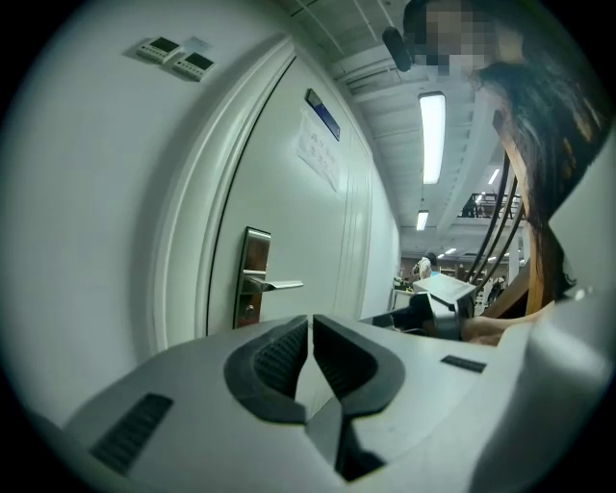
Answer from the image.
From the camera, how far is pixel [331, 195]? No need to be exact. 61 centimeters
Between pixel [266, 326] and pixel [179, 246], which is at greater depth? pixel [179, 246]
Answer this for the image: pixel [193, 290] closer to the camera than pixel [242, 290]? yep
